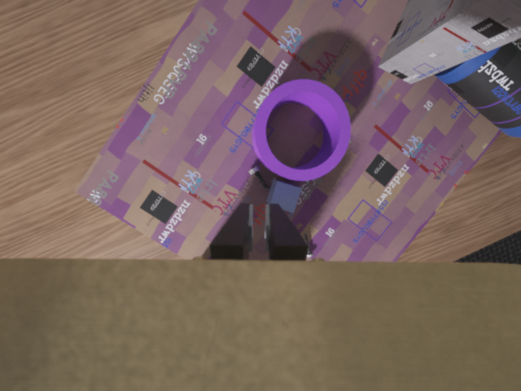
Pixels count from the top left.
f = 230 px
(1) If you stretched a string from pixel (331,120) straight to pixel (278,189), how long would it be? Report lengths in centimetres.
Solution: 9
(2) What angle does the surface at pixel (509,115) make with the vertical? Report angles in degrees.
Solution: 20
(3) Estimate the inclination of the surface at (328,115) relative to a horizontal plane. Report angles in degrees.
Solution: 90
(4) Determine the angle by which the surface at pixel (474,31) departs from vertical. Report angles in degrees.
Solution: 0
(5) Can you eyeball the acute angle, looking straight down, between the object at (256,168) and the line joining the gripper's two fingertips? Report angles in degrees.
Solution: 55
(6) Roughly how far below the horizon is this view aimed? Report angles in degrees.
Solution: 79
